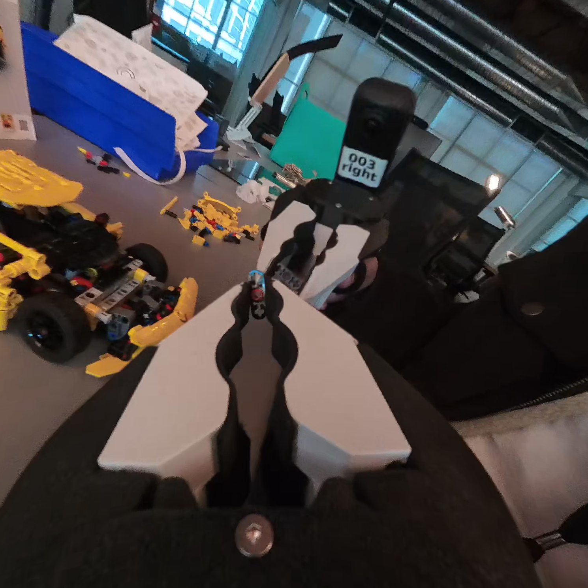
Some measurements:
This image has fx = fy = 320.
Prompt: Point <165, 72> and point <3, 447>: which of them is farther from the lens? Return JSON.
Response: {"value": "point <165, 72>"}

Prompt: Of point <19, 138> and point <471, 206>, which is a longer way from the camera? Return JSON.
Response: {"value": "point <471, 206>"}

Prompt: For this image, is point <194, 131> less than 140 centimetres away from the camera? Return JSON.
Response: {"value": true}

